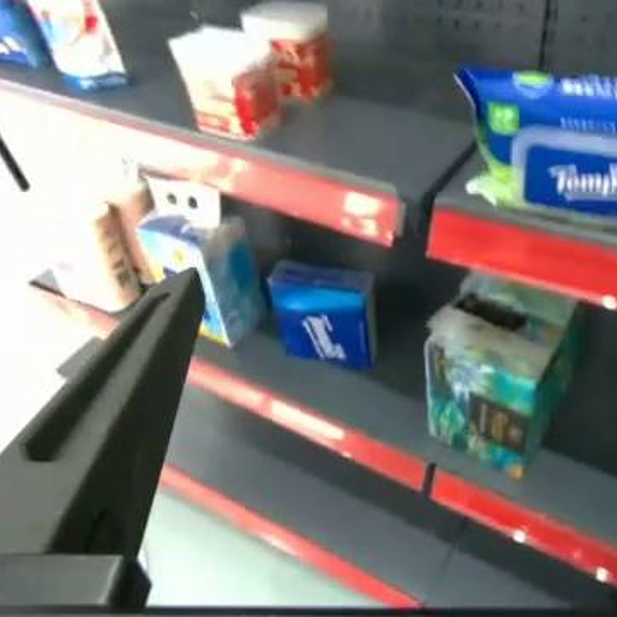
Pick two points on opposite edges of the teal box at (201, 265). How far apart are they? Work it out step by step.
True size ≈ 18.9 cm
Edges: (186, 216), (225, 344)
Size in pixels = √((225 − 186)² + (344 − 216)²) = 134 px
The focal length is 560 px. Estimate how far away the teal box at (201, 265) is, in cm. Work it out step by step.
Distance from the camera = focal length × true size / size in pixels = 560 × 18.9 / 134 = 79.0 cm
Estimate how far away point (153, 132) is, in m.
0.565
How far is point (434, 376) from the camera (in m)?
0.624
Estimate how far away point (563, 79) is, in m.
0.350
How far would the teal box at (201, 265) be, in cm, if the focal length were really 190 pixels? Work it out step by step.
Distance from the camera = focal length × true size / size in pixels = 190 × 18.9 / 134 = 26.8 cm
